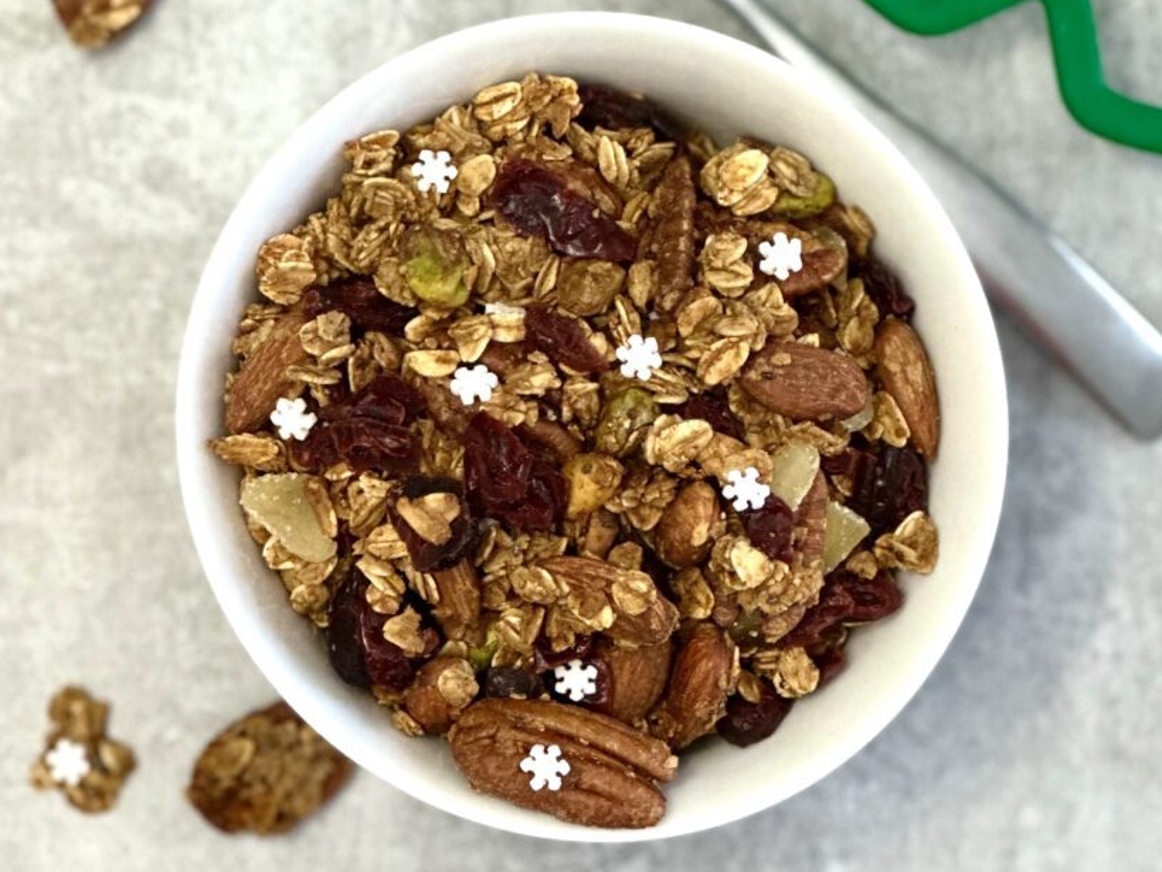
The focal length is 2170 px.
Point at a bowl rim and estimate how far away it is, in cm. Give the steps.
Position in the image: (210, 428)
Edges: (180, 453), (1006, 397)
Apparent size = √((1006 - 180)² + (453 - 397)²) = 828 px
Physical size ≈ 12.3 cm
Distance = focal length × physical size / apparent size = 2170 × 12.3 / 828 = 32.2 cm
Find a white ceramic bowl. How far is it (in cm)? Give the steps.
Position in the image: (721, 111)
Edges: (207, 264), (996, 515)
Apparent size = √((996 - 207)² + (515 - 264)²) = 828 px
Physical size ≈ 12.5 cm
Distance = focal length × physical size / apparent size = 2170 × 12.5 / 828 = 32.8 cm
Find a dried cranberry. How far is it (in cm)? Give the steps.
Position in the image: (559, 214)
Edges: (496, 177), (632, 258)
Apparent size = √((632 - 496)² + (258 - 177)²) = 158 px
Physical size ≈ 2.4 cm
Distance = focal length × physical size / apparent size = 2170 × 2.4 / 158 = 33.0 cm
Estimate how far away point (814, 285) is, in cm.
32.6
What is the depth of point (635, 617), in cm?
31.6
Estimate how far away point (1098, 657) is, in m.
0.382
